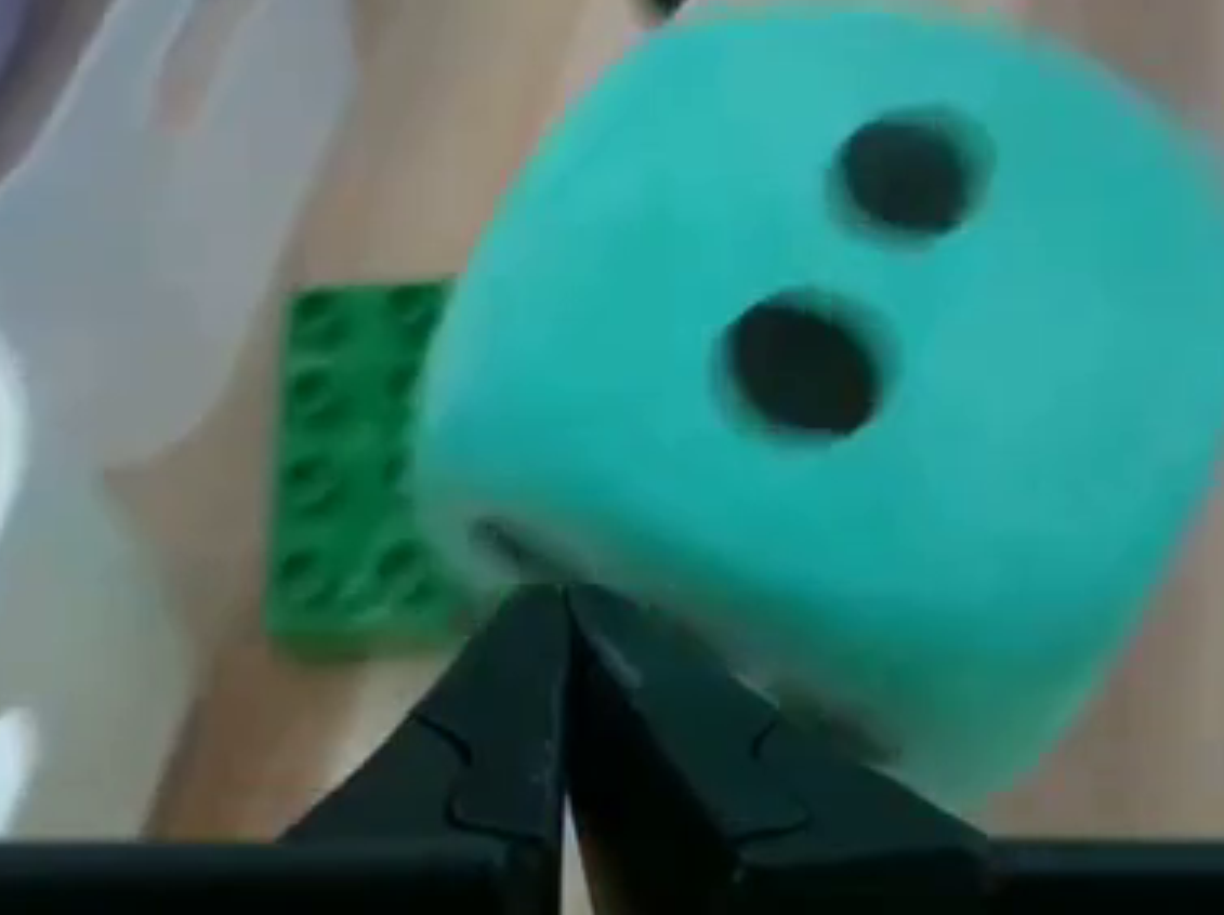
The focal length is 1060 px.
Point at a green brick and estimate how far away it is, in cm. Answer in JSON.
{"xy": [362, 601], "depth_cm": 16.6}
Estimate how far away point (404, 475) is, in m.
0.17
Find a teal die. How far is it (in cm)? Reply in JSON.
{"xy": [852, 339], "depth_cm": 10.7}
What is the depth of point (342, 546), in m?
0.17
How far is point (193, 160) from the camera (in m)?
0.17
